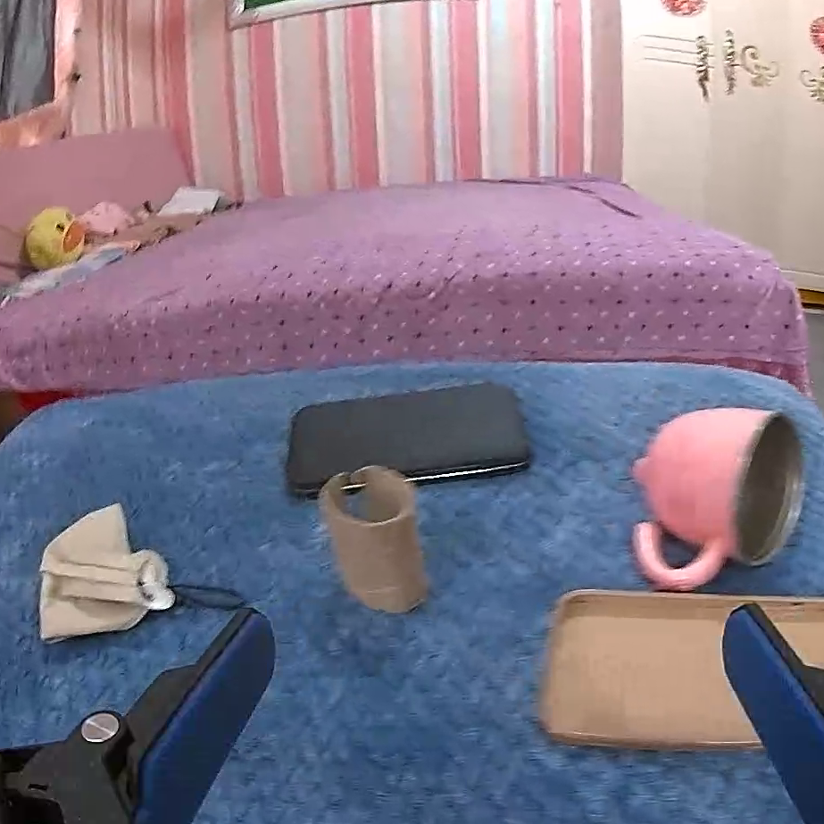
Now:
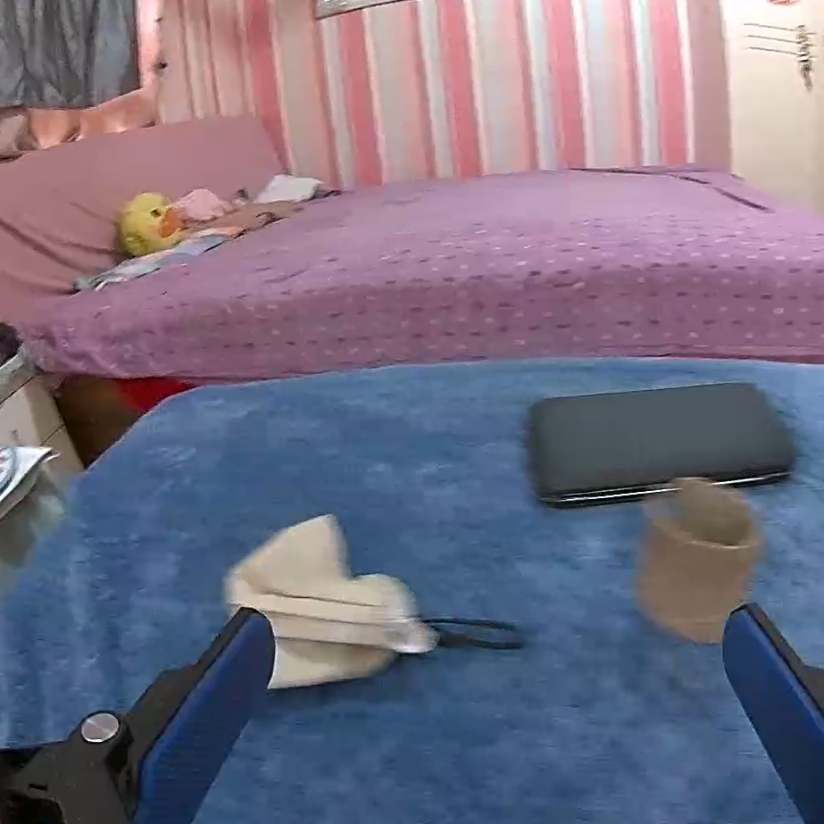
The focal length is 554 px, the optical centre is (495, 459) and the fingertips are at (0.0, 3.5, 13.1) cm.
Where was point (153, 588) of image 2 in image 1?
[3, 566]
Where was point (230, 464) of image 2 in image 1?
[72, 465]
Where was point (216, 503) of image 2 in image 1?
[57, 498]
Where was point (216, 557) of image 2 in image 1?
[48, 540]
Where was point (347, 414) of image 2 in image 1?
[163, 422]
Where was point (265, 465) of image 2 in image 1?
[97, 466]
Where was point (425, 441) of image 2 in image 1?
[215, 443]
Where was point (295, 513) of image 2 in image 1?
[102, 503]
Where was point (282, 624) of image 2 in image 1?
[71, 585]
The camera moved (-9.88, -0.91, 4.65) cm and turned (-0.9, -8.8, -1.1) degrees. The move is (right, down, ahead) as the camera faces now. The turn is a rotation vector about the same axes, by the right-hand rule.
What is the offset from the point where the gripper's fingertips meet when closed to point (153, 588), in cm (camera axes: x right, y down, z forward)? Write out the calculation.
Match in image 1: (3, 566)
Lens distortion: too large to triangulate
Depth by eye ~ 25.0 cm
Right of the camera ~ -18.4 cm
Down from the camera ~ 7.0 cm
Offset = (right, down, depth) - fingertips = (-18.4, 7.0, 25.0) - (0.0, 3.5, 13.1) = (-18.4, 3.5, 11.9) cm
Between the fingers? no
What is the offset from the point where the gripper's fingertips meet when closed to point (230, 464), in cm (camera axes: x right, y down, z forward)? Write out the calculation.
Match in image 1: (72, 465)
Lens distortion: too large to triangulate
Depth by eye ~ 33.5 cm
Right of the camera ~ -17.4 cm
Down from the camera ~ 0.3 cm
Offset = (right, down, depth) - fingertips = (-17.4, 0.3, 33.5) - (0.0, 3.5, 13.1) = (-17.4, -3.2, 20.4) cm
Between the fingers? no
